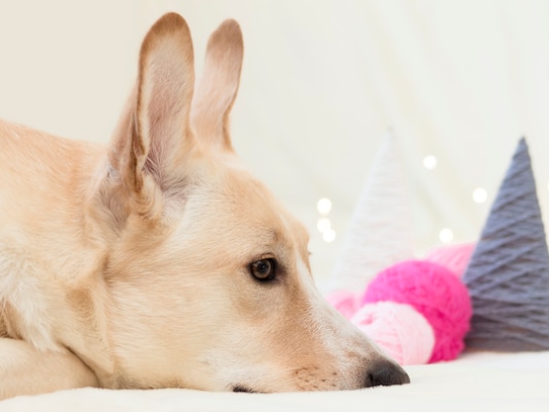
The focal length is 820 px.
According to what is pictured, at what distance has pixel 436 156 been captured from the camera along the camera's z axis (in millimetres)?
3922

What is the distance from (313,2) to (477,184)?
123cm

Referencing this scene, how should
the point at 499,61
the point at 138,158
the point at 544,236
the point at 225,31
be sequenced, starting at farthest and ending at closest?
the point at 499,61 > the point at 544,236 > the point at 225,31 > the point at 138,158

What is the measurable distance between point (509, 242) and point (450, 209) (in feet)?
5.45

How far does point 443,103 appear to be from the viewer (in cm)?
389

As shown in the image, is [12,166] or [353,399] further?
[12,166]

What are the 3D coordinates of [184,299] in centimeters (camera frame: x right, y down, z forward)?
(-15, 15, 136)

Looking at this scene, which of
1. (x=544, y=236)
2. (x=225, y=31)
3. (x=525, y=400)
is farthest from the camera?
(x=544, y=236)

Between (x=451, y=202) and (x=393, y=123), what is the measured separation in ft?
1.58

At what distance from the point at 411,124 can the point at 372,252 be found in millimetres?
1614

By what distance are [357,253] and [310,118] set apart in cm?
181

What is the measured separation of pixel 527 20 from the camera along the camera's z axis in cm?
371

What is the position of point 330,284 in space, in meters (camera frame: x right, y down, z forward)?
(0.18, 0.24, 2.59)

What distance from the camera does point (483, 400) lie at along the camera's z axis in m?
1.13

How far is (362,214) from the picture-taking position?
2518 millimetres

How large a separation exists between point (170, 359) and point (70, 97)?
2.59 meters

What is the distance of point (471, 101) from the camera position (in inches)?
152

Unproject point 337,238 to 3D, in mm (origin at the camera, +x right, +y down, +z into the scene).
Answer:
(286, 149, 3764)

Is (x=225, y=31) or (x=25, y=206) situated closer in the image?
(x=25, y=206)

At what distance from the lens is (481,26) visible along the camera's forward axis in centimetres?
384

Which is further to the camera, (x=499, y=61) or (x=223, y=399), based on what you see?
(x=499, y=61)

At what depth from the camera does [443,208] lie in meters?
3.83

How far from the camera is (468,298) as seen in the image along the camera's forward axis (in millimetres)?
2120
